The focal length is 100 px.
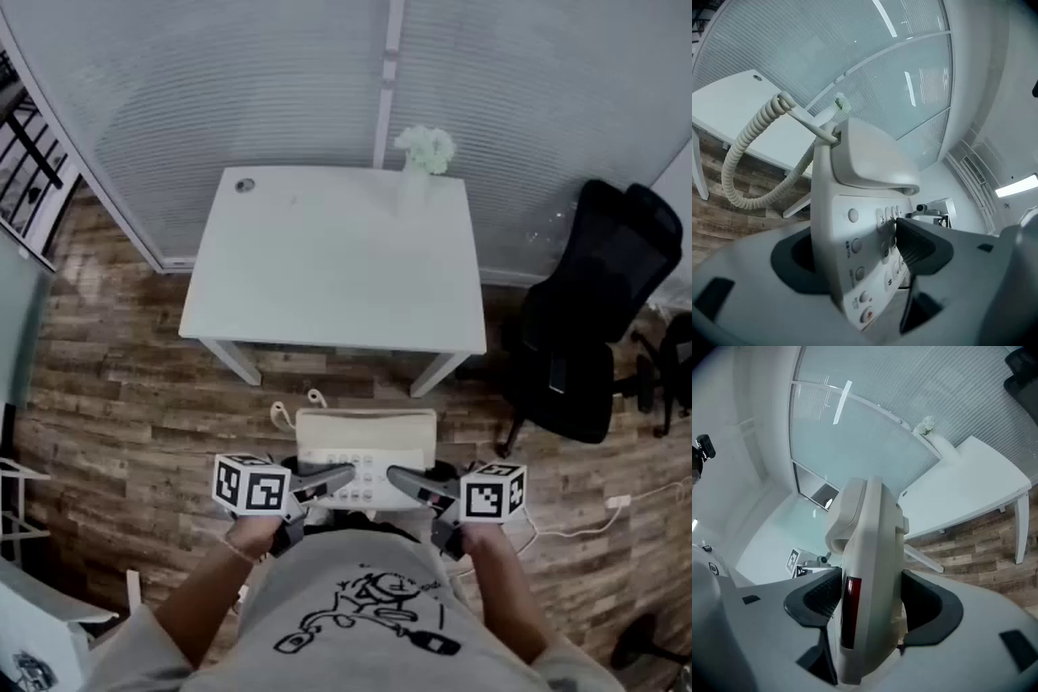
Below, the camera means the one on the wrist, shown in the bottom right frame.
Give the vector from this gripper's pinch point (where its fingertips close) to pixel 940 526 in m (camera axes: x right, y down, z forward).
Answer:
(0.281, -0.023, 0.218)

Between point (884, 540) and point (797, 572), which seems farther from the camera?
point (797, 572)

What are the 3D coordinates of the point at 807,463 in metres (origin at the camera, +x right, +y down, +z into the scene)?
(-0.803, -0.764, 1.210)

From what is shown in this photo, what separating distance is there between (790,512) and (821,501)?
68.1cm

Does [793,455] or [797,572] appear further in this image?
[793,455]

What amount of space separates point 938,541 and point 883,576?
1.182m

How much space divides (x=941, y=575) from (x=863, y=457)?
1309mm

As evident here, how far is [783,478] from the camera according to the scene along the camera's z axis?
1.690 m

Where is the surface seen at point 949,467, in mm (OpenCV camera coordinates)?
(460, -287, 423)

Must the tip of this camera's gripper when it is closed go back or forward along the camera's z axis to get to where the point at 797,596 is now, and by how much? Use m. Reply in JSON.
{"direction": "back", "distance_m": 0.060}

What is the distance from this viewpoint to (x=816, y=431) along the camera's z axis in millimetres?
811

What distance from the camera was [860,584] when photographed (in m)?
0.070

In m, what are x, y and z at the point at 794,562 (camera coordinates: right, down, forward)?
(-0.168, 0.103, 0.207)

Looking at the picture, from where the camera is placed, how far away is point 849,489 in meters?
0.101

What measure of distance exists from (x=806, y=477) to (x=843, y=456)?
3.866 ft

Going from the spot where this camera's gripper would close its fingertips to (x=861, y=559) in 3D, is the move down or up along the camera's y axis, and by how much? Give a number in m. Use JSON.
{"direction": "up", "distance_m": 0.021}

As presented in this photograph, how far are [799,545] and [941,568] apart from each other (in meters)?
2.083

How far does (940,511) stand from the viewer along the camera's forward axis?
0.356 meters

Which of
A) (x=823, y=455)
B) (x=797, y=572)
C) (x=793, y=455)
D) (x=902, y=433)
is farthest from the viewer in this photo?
(x=793, y=455)

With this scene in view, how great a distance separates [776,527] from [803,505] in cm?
70.0

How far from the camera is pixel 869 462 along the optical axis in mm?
887

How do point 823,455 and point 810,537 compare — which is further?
point 810,537

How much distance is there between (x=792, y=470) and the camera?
1431 mm

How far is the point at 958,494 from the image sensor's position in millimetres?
296

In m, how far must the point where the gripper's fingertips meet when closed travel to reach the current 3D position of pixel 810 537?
2.001

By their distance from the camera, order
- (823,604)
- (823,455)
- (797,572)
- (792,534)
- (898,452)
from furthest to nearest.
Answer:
(792,534), (823,455), (898,452), (797,572), (823,604)

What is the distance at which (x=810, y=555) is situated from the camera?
0.775ft
